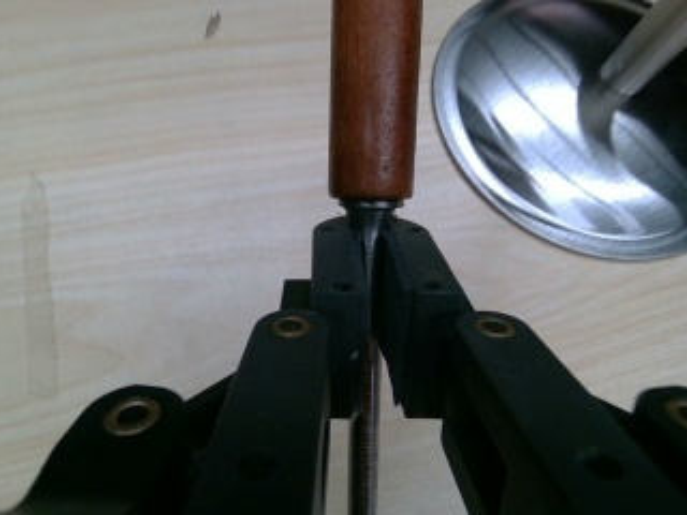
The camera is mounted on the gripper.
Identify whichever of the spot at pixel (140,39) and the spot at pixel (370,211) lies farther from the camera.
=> The spot at pixel (140,39)
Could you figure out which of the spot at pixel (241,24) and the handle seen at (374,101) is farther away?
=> The spot at pixel (241,24)
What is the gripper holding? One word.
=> Tool
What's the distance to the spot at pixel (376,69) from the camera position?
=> 9.1 cm
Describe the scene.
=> A black two-fingered gripper is closed around the metal shaft of a tool with a reddish-brown wooden handle. Below it is a pale surface with a wood-grain pattern. At the top right is a shiny round metal object with a rod rising from it.
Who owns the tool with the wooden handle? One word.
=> Unknown
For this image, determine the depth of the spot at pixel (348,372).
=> 8.2 cm
